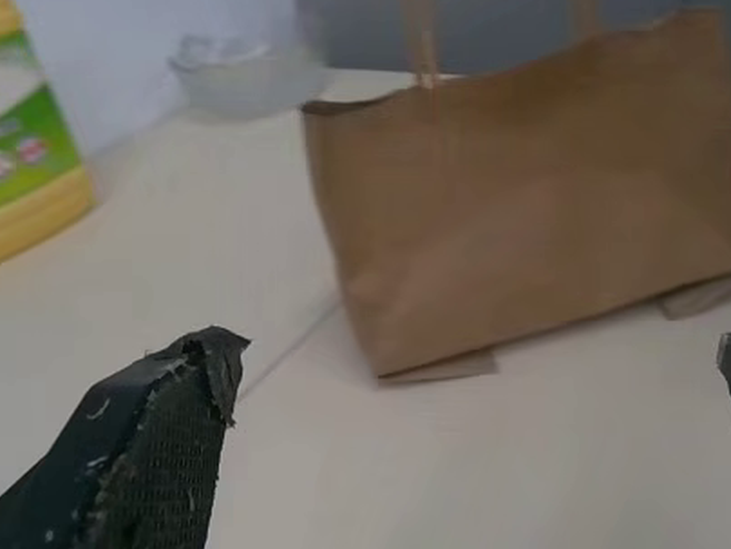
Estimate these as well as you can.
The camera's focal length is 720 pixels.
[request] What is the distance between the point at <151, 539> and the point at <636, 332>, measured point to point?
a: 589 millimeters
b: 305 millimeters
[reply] b
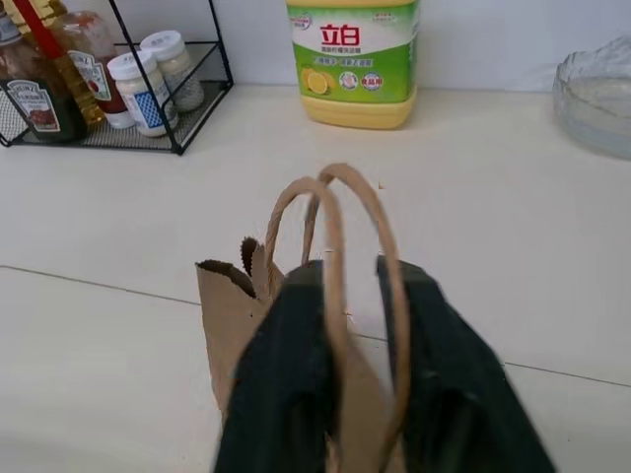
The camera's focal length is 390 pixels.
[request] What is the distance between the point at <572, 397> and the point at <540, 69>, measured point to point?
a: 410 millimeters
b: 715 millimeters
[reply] a
